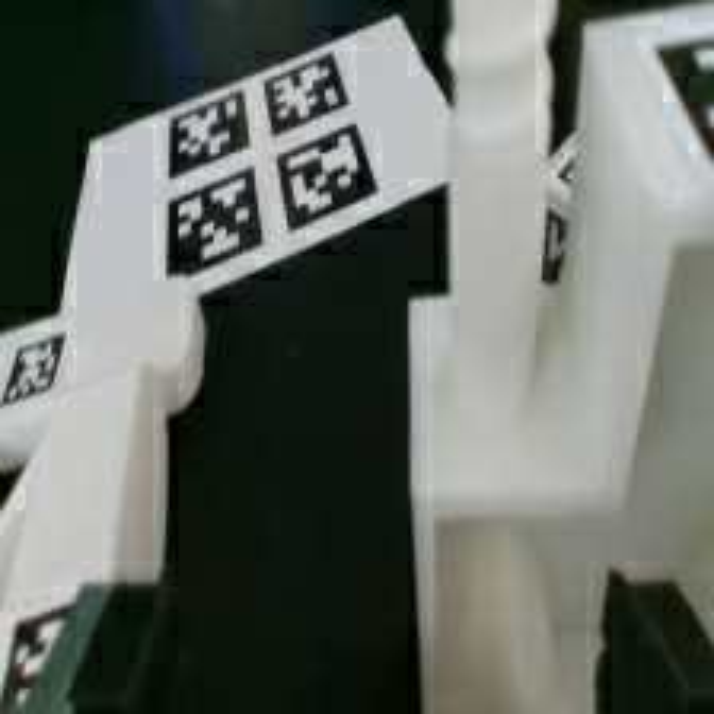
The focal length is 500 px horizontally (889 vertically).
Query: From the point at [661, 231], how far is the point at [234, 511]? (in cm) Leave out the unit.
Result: 14.7
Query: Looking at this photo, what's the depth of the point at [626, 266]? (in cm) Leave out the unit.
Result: 7.1
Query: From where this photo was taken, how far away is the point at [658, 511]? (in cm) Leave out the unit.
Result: 11.2
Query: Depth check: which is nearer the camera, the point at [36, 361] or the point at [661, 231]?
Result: point at [661, 231]
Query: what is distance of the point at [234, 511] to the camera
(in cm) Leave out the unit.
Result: 17.8
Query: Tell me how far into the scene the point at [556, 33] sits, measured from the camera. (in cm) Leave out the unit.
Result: 30.2
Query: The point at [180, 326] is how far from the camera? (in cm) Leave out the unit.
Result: 19.2
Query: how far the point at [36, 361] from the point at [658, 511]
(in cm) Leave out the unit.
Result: 20.9
